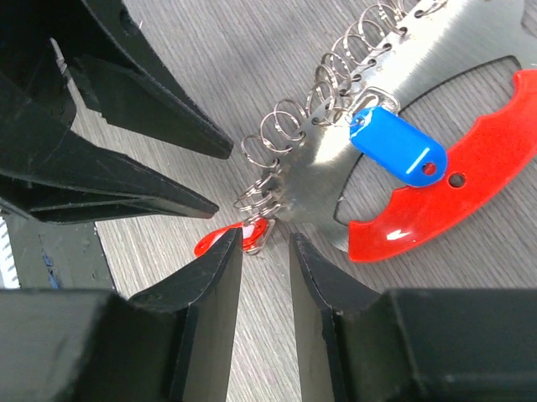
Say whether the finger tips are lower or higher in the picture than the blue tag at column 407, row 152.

lower

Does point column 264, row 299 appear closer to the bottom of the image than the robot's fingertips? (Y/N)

Y

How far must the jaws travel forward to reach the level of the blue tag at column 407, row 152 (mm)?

27 mm

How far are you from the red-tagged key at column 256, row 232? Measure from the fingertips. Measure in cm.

2.7 cm

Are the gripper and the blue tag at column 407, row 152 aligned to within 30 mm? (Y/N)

N

